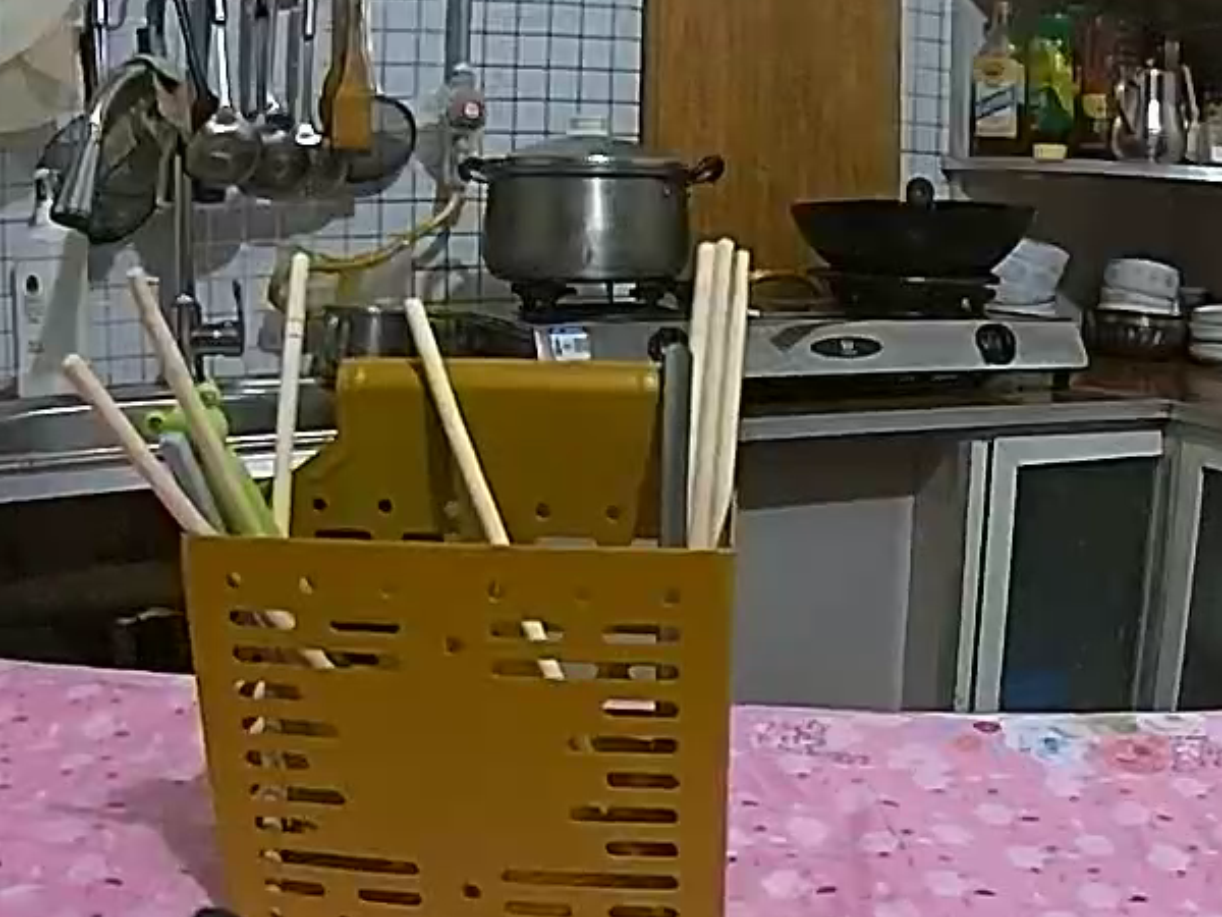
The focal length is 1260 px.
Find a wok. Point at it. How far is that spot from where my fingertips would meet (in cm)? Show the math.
Where the fingertips would meet: at (793, 888), depth ≈ 12.9 cm
Wok: at (913, 235), depth ≈ 152.3 cm
Ahead = object depth − fingertip depth = 152.3 − 12.9 = 139.4 cm
Right of the fingertips ≈ 16.1 cm
Down from the fingertips ≈ -41.7 cm
Straight-line distance = √(ahead² + right² + down²) = √(139.4² + 16.1² + (-41.7)²) = 146.4 cm
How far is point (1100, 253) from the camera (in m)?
2.05
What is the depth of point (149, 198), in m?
1.41
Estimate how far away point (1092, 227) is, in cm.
203.9
